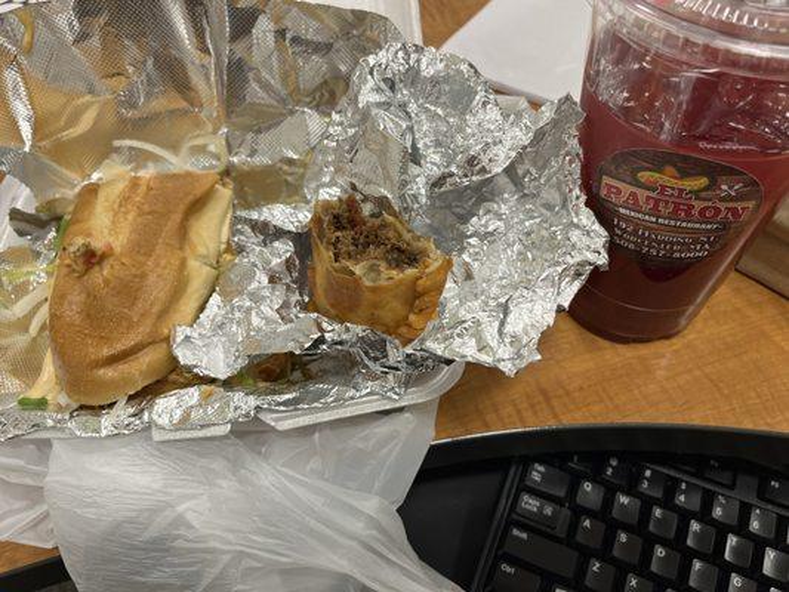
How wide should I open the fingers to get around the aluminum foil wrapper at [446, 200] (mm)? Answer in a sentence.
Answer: Edge to edge, the aluminum foil wrapper at [446, 200] spans 170 mm.
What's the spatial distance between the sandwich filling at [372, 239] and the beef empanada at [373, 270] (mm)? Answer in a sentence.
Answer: Going straight from the sandwich filling at [372, 239] to the beef empanada at [373, 270] covers 25 mm.
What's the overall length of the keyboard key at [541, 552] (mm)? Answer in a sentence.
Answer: Lengthwise, the keyboard key at [541, 552] comes in at around 35 mm.
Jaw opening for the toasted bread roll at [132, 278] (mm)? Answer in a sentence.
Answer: A gripper closing on the toasted bread roll at [132, 278] needs an opening of about 73 mm.
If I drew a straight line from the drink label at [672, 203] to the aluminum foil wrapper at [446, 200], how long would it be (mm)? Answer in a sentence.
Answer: The estimated distance from the aluminum foil wrapper at [446, 200] to the drink label at [672, 203] is 142 mm.
